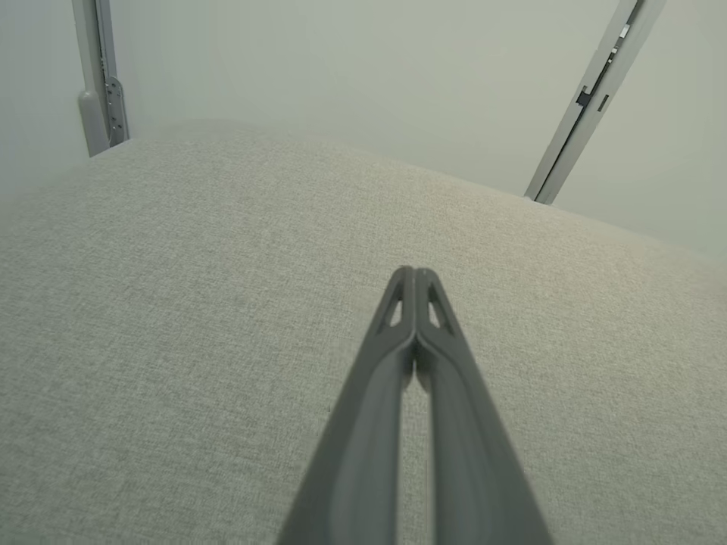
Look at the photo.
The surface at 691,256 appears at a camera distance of 47.0 cm.
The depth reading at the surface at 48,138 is 69.5 cm.
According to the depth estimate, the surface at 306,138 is 49.4 cm from the camera.
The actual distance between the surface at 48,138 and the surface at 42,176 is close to 7.0 cm.
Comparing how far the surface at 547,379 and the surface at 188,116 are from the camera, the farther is the surface at 188,116.
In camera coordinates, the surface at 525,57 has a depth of 68.9 cm.
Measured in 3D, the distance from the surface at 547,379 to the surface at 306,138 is 40.9 cm.
